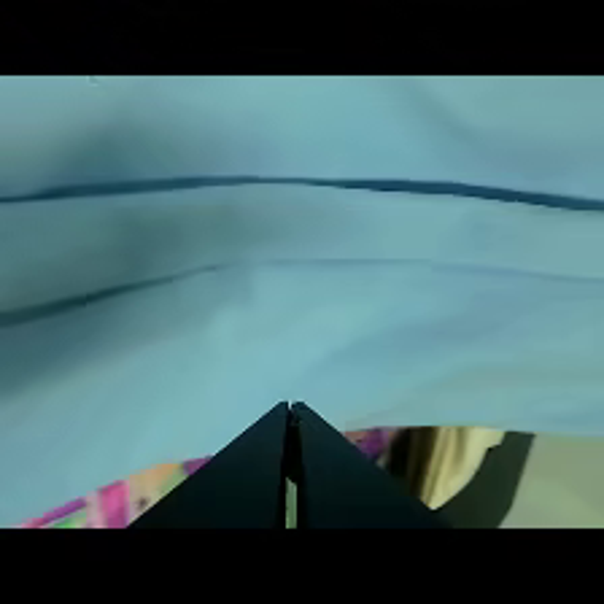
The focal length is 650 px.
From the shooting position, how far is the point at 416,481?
670 millimetres
